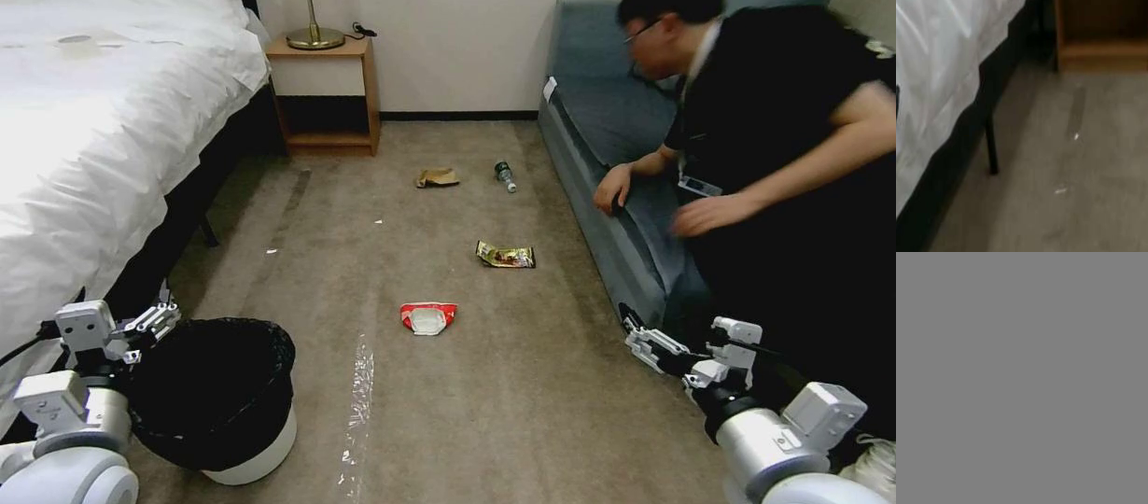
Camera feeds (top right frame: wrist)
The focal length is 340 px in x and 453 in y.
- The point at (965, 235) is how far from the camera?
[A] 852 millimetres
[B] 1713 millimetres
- A
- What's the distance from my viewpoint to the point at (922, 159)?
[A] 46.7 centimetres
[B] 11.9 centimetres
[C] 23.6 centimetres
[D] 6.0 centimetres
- A
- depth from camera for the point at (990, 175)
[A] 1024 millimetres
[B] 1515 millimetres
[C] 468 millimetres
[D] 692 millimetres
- A
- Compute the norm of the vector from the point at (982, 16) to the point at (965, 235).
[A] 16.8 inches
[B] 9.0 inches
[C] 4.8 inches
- A
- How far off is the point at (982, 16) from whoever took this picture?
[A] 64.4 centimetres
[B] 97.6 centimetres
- A
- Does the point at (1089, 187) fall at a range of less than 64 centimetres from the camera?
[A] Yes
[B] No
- B
